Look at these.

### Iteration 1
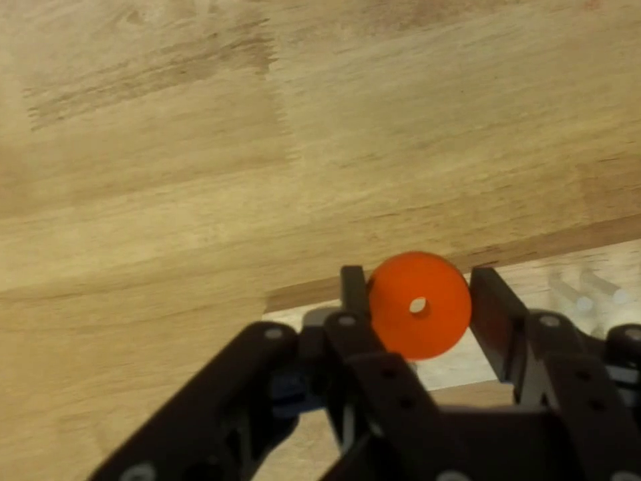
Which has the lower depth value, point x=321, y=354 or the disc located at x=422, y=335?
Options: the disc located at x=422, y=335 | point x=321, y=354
point x=321, y=354


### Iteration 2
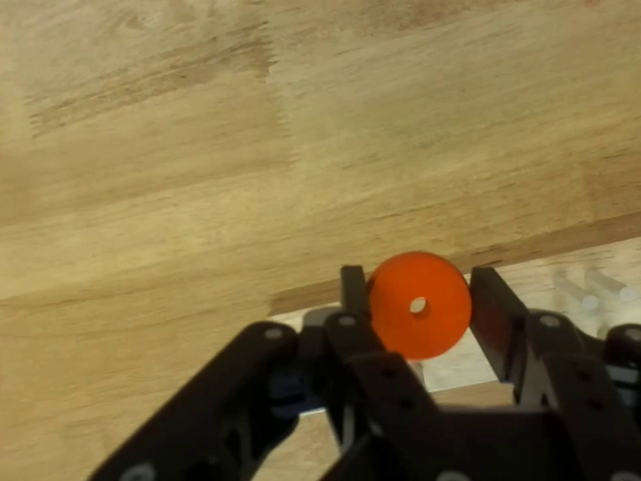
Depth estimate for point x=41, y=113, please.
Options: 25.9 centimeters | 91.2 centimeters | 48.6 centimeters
25.9 centimeters

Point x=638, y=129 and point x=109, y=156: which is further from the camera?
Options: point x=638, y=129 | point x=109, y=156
point x=109, y=156

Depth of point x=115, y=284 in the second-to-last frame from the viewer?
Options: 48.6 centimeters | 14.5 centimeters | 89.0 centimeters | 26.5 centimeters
26.5 centimeters


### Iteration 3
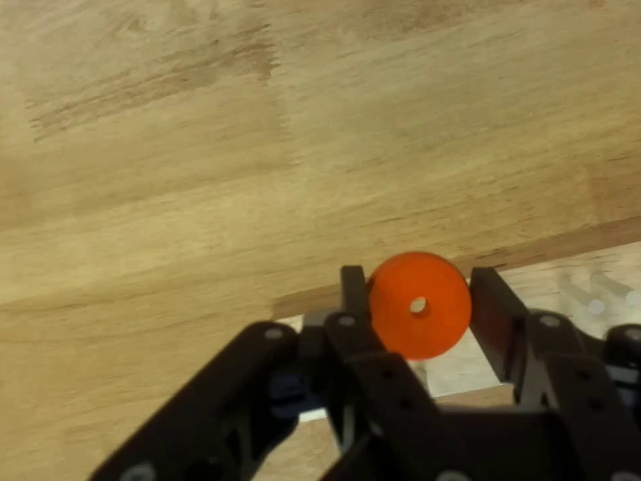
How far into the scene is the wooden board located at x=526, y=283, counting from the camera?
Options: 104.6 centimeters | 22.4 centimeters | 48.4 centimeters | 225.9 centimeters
22.4 centimeters

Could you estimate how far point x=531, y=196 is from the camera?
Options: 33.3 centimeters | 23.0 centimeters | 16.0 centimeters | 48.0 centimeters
23.0 centimeters

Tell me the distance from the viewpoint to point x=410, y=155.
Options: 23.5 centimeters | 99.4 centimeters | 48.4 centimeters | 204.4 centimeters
23.5 centimeters

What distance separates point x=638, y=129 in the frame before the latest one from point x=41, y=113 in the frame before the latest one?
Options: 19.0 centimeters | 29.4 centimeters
29.4 centimeters

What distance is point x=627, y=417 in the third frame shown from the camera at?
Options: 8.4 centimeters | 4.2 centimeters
8.4 centimeters

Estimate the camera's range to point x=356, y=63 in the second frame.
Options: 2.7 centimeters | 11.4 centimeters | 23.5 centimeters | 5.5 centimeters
23.5 centimeters

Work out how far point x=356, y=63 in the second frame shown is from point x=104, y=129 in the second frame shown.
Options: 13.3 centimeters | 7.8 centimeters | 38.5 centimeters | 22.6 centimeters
13.3 centimeters

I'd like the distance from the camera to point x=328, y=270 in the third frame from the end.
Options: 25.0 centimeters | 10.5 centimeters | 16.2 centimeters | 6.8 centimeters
25.0 centimeters

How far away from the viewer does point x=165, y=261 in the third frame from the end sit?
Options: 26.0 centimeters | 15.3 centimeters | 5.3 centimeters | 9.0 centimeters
26.0 centimeters

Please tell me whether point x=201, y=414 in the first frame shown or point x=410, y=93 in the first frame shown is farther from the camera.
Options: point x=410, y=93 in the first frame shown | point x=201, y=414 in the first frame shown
point x=410, y=93 in the first frame shown

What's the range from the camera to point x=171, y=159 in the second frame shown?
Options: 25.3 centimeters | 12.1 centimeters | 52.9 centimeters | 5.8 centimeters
25.3 centimeters

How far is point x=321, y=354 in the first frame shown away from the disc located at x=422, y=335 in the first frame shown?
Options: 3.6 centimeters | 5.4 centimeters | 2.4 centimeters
5.4 centimeters

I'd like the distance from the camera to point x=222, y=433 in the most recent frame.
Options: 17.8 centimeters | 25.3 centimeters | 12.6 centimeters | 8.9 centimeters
8.9 centimeters

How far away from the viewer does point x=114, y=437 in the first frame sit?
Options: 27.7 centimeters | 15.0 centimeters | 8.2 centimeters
27.7 centimeters

